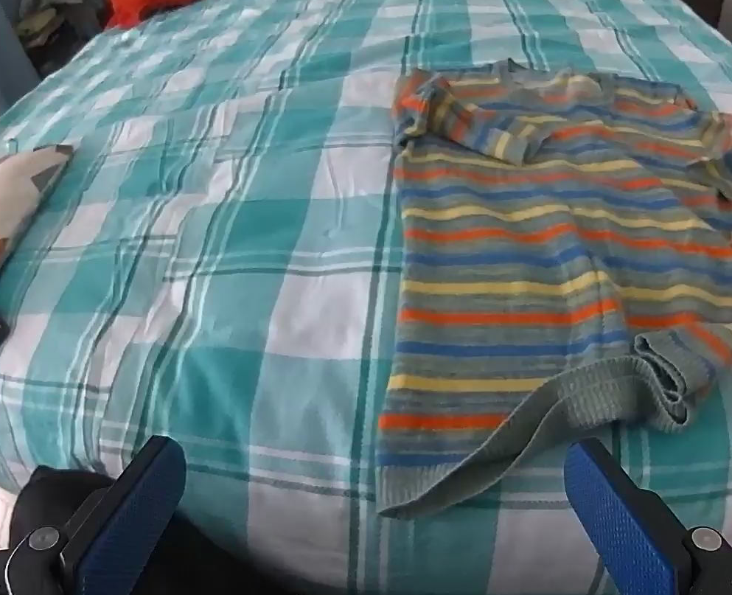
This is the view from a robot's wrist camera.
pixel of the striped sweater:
x=570, y=265
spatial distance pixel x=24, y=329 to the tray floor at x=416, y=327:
not in frame
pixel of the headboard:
headboard not found
